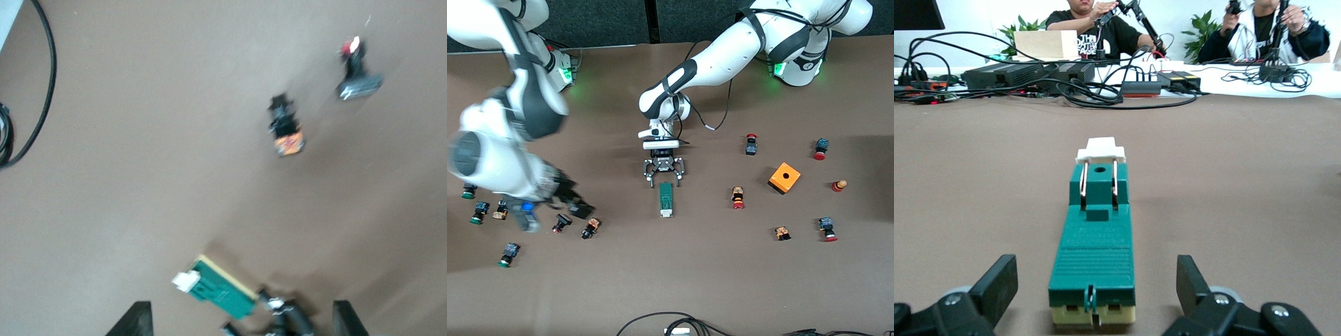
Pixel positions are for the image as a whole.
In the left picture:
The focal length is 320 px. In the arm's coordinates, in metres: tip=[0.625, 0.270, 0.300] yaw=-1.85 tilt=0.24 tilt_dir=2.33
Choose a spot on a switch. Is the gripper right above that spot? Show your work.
Switch: at (215, 287)
Going straight down, the gripper lands at: (278, 170)
Offset right in the image ~ -0.093 m
Offset up in the image ~ -0.176 m
Image right, in the arm's axes = (cos(yaw), sin(yaw)) = (cos(-1.85), sin(-1.85)) = (-0.276, -0.961)
Image up, in the arm's axes = (-sin(yaw), cos(yaw)) = (0.961, -0.276)
Move = offset right * image right + offset up * image up = -0.093 * (-0.276, -0.961) + (-0.176) * (0.961, -0.276) = (-0.143, 0.138) m
Target = tip + move = (0.625, 0.270) + (-0.143, 0.138) = (0.482, 0.408) m
Length of the move = sqrt((-0.143)**2 + 0.138**2) = 0.199 m
Lined up (within 0.02 m)? 0.199 >= 0.02, so no
